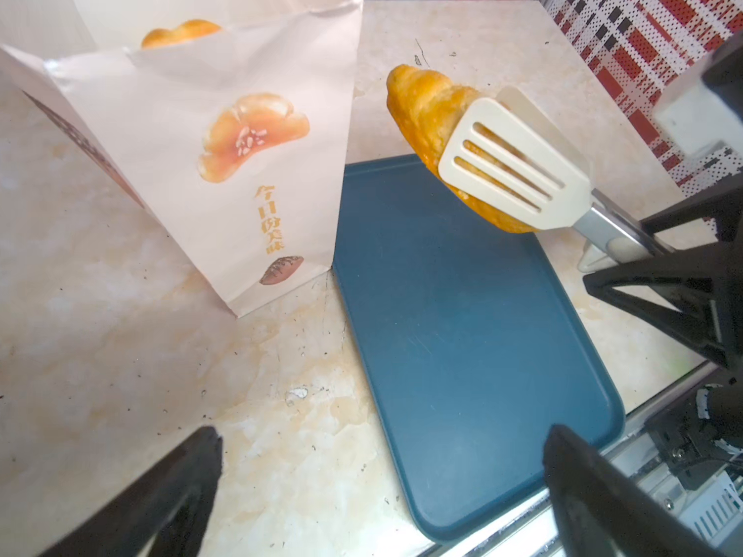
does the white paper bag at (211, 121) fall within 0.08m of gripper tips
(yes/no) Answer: No.
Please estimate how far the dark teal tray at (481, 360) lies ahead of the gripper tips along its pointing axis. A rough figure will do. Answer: 22cm.
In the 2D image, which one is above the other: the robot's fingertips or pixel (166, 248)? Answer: Pixel (166, 248).
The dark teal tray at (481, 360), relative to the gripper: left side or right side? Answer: Right.
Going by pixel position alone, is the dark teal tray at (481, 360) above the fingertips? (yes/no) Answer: Yes.
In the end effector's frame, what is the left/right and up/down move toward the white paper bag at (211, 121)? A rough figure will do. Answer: Left 7cm, up 7cm.
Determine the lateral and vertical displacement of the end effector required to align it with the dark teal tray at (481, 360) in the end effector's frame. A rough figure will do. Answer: Right 11cm, down 17cm.
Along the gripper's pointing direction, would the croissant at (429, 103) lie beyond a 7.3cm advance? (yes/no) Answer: Yes.
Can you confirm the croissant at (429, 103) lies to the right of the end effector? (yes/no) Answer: Yes.
